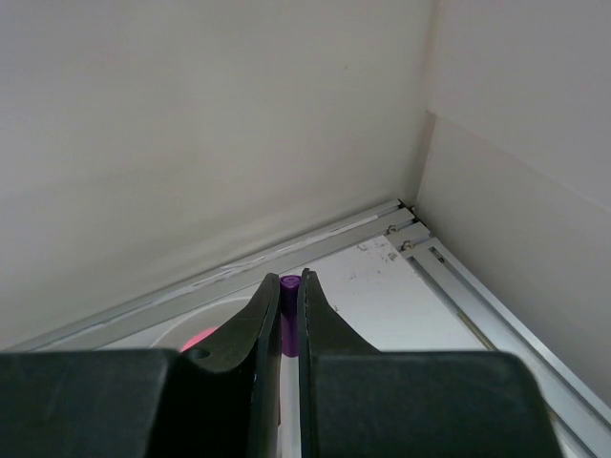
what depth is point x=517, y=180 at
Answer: 31.6 cm
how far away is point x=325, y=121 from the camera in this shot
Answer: 35.1 cm
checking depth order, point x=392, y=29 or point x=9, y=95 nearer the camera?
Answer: Point x=9, y=95
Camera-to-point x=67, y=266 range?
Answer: 33.0 cm
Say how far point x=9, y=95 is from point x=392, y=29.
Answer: 28.3 cm
